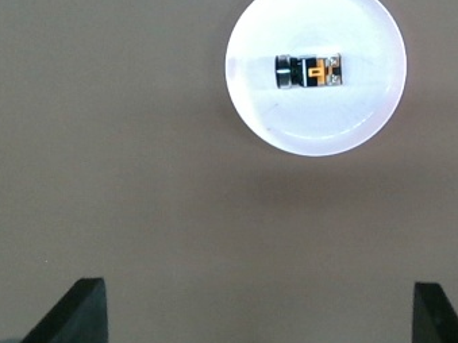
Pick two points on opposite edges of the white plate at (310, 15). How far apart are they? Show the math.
Physical span ~ 18.6 cm
Edges: (226, 66), (405, 66)
Apparent span = 405 - 226 = 179 px
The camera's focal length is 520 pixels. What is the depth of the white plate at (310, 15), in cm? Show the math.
Depth = focal length * physical span / apparent span = 520 * 18.6 / 179 = 54.0 cm
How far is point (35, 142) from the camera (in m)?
0.570
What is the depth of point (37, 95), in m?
0.560
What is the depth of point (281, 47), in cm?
54.5
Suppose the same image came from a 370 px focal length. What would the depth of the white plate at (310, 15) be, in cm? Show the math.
Depth = focal length * physical span / apparent span = 370 * 18.6 / 179 = 38.4 cm
